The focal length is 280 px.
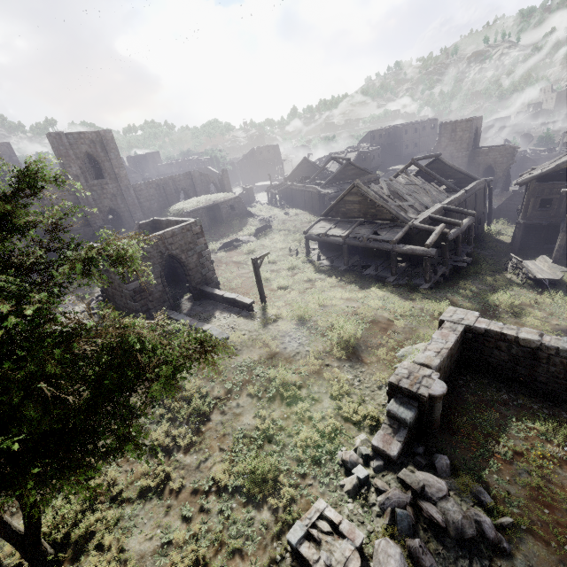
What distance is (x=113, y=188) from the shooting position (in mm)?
33219

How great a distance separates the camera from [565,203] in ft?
70.3

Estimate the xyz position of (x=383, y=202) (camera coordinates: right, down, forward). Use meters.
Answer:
(7.70, -6.26, 21.89)

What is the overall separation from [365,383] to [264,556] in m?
7.08

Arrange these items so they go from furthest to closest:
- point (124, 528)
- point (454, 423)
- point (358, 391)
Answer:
1. point (358, 391)
2. point (454, 423)
3. point (124, 528)

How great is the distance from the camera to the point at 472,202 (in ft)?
89.2

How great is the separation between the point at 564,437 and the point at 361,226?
17.4m

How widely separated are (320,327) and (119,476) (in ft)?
33.7

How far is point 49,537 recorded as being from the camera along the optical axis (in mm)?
7590

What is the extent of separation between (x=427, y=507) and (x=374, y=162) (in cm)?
5730

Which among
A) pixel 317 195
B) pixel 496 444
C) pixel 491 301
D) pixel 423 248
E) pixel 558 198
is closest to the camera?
pixel 496 444

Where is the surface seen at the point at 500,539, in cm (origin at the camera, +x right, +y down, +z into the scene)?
(535, 631, 698)

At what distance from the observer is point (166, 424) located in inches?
427

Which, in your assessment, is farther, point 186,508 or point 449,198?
point 449,198

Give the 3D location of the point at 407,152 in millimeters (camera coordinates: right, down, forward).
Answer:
(25891, -27181, 58969)

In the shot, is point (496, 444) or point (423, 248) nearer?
point (496, 444)

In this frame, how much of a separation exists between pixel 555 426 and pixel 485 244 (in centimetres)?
2262

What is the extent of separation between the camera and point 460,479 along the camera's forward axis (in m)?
8.34

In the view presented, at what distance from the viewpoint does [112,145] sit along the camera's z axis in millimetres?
32188

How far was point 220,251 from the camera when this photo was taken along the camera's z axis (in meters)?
29.5

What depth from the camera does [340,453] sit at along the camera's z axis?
9.34m

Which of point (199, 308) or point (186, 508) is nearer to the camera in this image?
point (186, 508)

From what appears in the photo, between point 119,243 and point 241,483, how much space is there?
7.91 metres
